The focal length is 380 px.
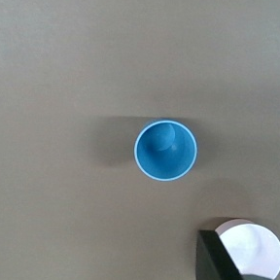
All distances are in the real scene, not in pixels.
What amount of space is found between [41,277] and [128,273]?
5.92 inches

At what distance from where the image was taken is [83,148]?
61.0 centimetres

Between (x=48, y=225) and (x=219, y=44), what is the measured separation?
40.7 cm

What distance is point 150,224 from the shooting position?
0.647 m

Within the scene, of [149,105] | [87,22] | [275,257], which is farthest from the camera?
[275,257]

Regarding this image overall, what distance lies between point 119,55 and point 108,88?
0.055m

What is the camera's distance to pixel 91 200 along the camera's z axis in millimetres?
630

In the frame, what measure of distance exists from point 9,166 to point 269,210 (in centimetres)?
43.9

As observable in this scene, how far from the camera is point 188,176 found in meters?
0.635

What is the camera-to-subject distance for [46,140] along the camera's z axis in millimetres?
602

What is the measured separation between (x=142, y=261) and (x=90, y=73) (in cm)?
33.0

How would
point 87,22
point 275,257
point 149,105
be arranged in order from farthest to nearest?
point 275,257 → point 149,105 → point 87,22

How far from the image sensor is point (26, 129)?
1.954 ft

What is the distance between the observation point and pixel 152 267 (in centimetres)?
66.5

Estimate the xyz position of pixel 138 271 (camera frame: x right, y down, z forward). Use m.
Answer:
(-0.004, 0.224, 0.665)

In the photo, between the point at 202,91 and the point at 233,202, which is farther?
the point at 233,202

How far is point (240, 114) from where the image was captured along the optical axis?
620 millimetres

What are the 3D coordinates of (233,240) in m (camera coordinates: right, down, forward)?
(0.151, 0.162, 0.640)

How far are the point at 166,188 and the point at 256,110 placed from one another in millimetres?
192

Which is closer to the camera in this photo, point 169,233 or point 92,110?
point 92,110

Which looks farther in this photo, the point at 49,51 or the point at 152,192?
the point at 152,192

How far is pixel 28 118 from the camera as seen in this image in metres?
0.592

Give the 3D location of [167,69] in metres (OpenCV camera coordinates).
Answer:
(0.043, -0.112, 0.595)
